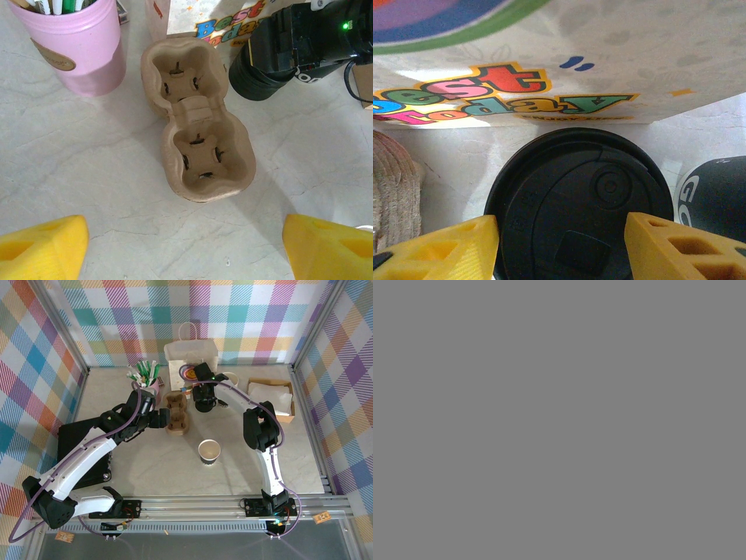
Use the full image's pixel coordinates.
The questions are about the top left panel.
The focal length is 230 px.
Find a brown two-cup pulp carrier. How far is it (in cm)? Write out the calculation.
Position in the image: (198, 123)
Edges: (174, 38), (219, 198)
Size in pixels = √((219 − 174)² + (198 − 38)²) = 166 px
Real size ≈ 21.5 cm
Distance from the camera = focal length × real size / size in pixels = 230 × 21.5 / 166 = 29.8 cm
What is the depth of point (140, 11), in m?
0.413
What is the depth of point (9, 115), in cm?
32.6
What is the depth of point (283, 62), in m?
0.259
